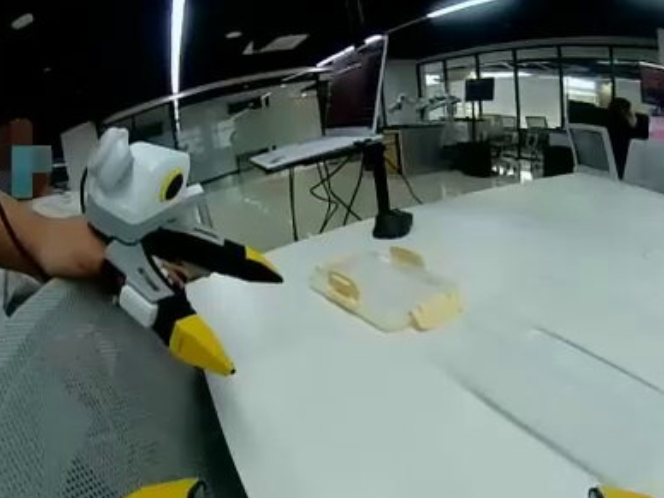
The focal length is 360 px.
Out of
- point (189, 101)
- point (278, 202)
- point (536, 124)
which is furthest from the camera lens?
point (189, 101)

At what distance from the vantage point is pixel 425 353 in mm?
295

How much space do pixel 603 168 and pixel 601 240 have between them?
167.7cm

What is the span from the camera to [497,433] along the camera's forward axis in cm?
19.7

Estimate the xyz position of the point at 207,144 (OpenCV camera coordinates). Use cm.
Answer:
(-187.2, -159.9, 504.8)

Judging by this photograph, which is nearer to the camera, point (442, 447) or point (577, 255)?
point (442, 447)

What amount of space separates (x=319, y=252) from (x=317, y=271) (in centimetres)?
7.9

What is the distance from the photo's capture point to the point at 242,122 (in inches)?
200.96

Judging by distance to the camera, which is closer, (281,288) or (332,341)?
(332,341)

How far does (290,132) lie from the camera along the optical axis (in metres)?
5.237

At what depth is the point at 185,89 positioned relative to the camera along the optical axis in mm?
4981

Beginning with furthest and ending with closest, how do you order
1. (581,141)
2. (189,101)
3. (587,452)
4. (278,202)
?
(189,101)
(278,202)
(581,141)
(587,452)

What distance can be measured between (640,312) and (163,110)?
5901 mm

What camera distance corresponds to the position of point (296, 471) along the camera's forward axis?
0.204 meters

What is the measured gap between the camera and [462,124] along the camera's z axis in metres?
4.620

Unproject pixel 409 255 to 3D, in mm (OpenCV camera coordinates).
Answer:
(94, 8, 431)

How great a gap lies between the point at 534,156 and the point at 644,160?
144.54 inches

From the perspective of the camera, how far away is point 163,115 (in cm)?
488.1

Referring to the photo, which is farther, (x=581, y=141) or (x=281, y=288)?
(x=581, y=141)

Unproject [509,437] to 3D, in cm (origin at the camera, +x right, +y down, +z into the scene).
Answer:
(11.4, 12.2, 19.2)

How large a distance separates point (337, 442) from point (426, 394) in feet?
0.255

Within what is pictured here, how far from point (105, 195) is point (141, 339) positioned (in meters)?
0.148

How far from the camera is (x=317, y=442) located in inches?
8.89
